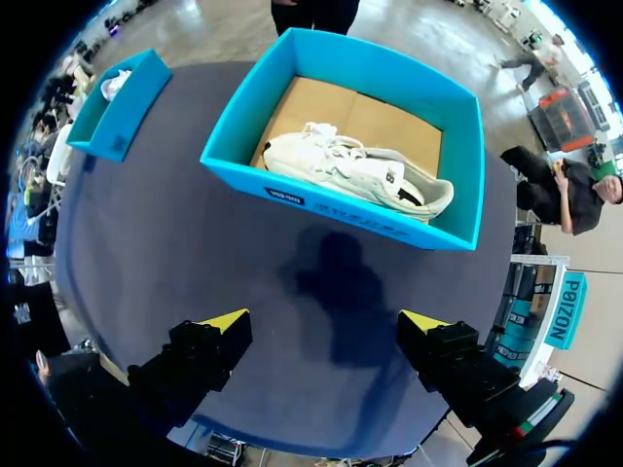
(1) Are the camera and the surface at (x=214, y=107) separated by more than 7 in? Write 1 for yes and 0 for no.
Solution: 1
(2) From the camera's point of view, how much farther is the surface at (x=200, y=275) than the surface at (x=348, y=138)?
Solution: 3.0 in
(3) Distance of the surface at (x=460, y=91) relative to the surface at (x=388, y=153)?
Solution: 8.9 in
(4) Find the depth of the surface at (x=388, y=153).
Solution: 9.9 in
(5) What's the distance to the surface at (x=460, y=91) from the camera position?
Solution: 9.5 in
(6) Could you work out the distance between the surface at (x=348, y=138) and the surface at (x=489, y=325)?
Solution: 21.9 in
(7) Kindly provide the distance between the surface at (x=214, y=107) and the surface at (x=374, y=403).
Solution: 29.7 in
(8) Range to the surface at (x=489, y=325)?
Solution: 14.8 in
